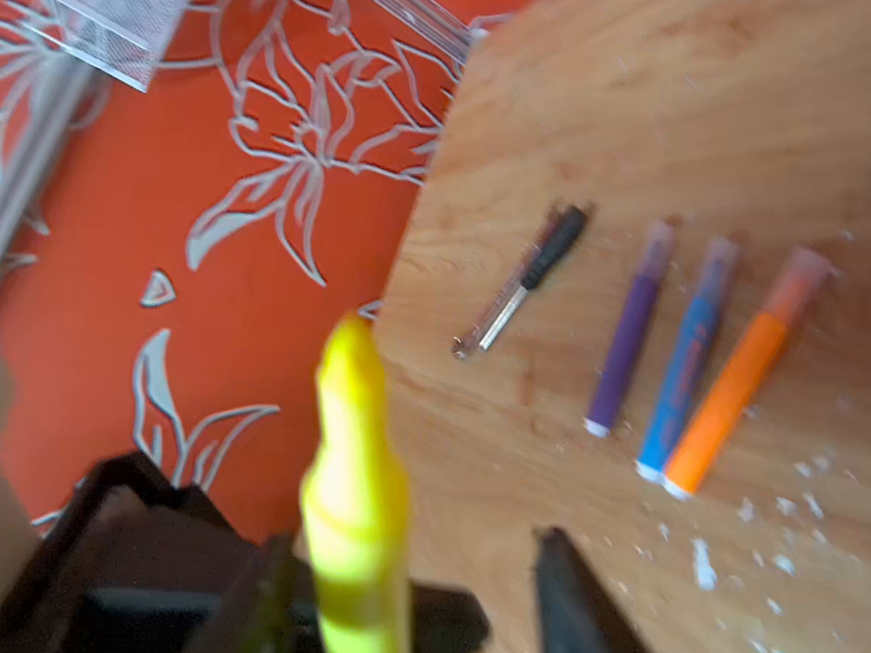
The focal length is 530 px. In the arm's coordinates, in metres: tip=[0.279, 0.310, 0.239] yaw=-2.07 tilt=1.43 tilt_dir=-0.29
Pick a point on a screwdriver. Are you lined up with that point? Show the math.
Screwdriver: at (533, 277)
Spot straight below the gripper: (410, 557)
Offset right in the picture ≈ -0.108 m, ignoring height (the point only appears right of the landing spot because of the viewpoint)
Offset up in the picture ≈ 0.282 m
Picture right, in the arm's axes = (cos(yaw), sin(yaw)) = (cos(-2.07), sin(-2.07)) = (-0.479, -0.878)
Picture up, in the arm's axes = (-sin(yaw), cos(yaw)) = (0.878, -0.479)
Move = offset right × picture right + offset up × picture up = -0.108 × (-0.479, -0.878) + 0.282 × (0.878, -0.479) = (0.299, -0.040) m
Target = tip + move = (0.279, 0.310) + (0.299, -0.040) = (0.578, 0.270) m
Distance to move = √(0.299² + (-0.040)²) = 0.302 m
Lined up (within 0.02 m)? 0.302 ≥ 0.02, so no
